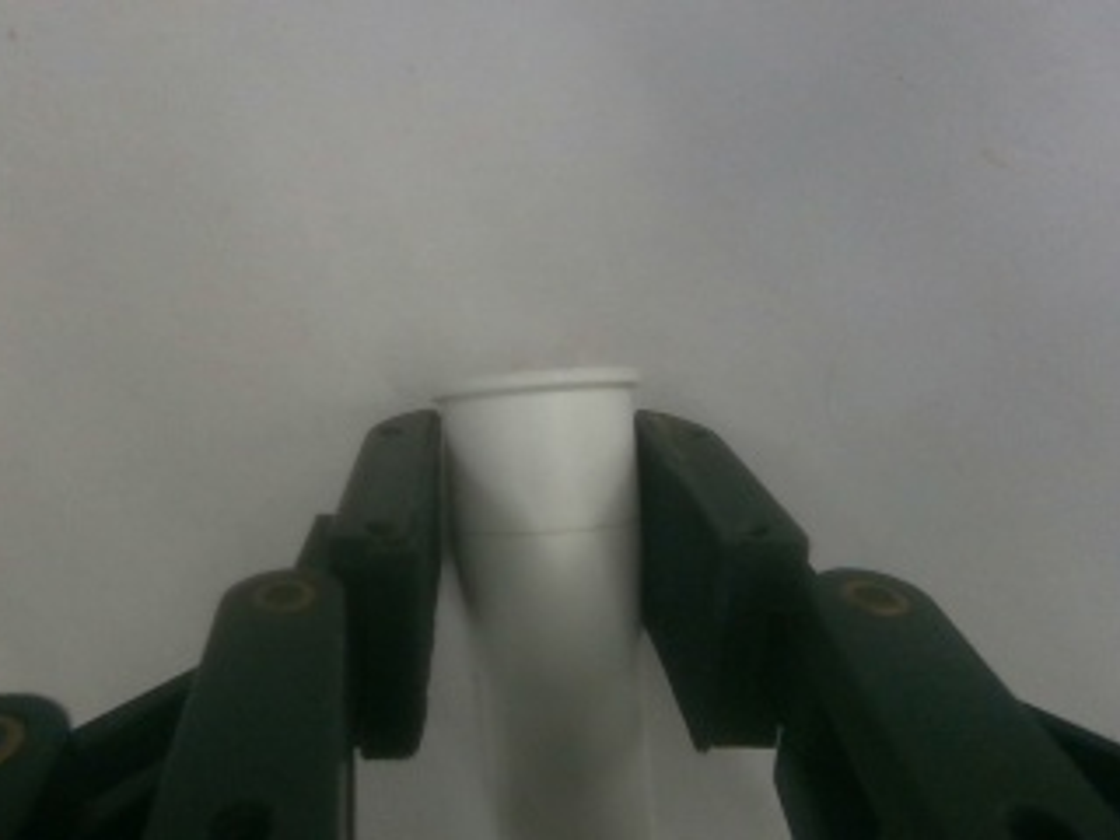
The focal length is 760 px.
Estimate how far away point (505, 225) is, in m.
0.117
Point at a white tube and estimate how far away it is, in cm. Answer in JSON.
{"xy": [537, 428], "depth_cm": 8.0}
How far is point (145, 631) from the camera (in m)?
0.115
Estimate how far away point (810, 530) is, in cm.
11.5
